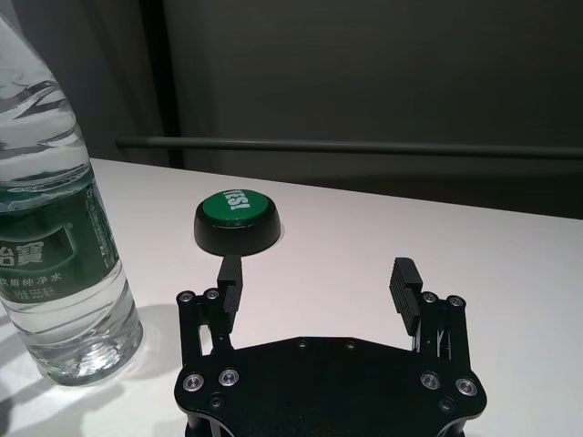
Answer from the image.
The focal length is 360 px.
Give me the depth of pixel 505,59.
70.1 centimeters
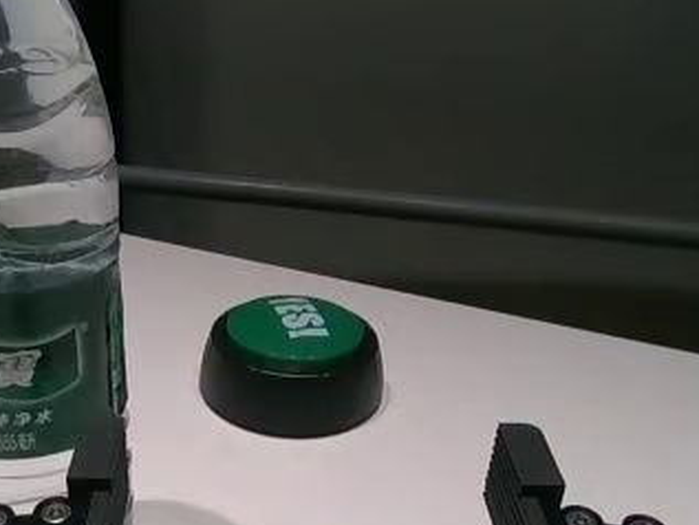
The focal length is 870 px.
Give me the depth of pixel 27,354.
21.4 centimeters
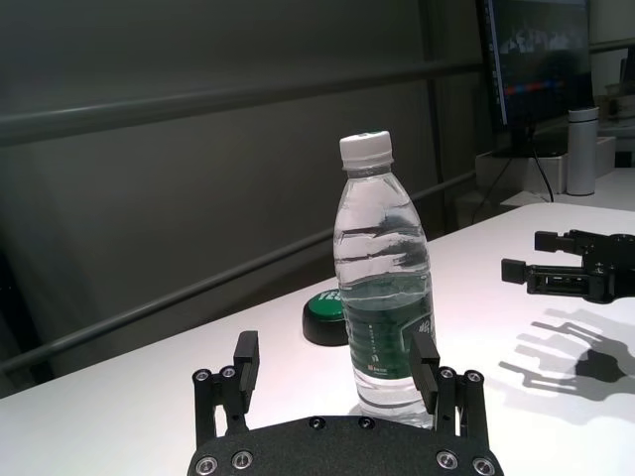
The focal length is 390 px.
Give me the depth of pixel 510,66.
94.2 centimeters
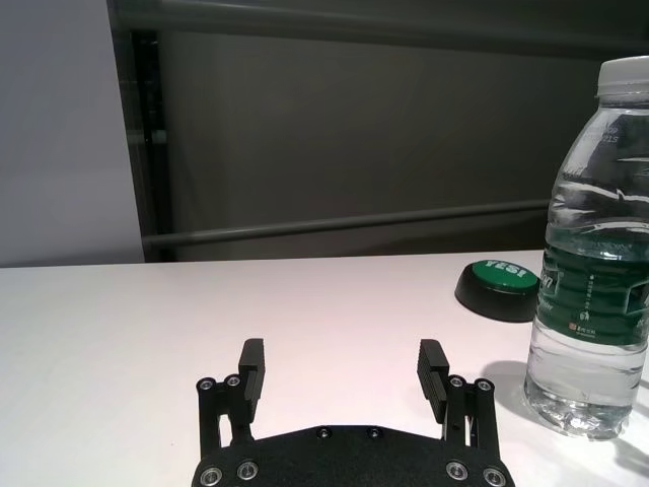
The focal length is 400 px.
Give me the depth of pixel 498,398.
28.3 centimeters
